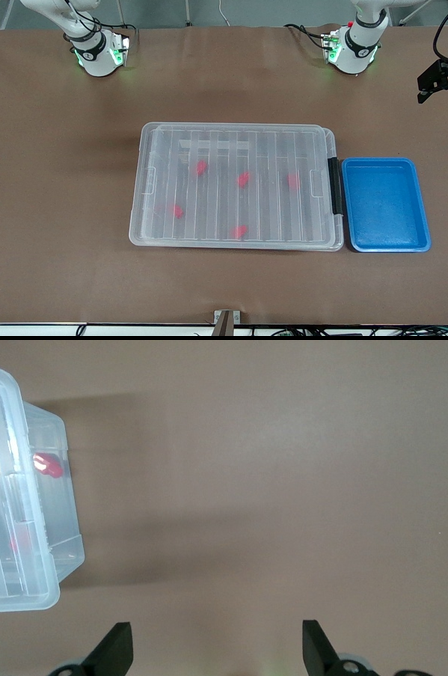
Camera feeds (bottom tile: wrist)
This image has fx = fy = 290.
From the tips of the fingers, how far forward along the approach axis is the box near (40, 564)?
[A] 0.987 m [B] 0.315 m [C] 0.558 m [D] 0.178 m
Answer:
[B] 0.315 m
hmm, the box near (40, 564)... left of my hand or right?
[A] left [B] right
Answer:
[A] left
